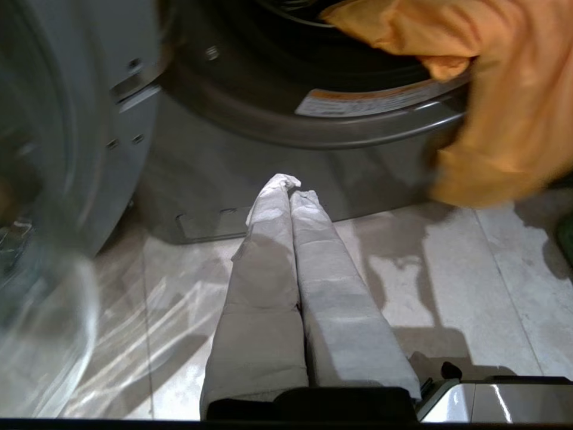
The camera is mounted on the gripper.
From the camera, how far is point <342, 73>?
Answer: 0.456 metres.
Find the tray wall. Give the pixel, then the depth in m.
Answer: I don't see any tray wall in this image.
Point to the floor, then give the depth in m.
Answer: <467, 286>, 0.754 metres
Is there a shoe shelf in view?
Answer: No
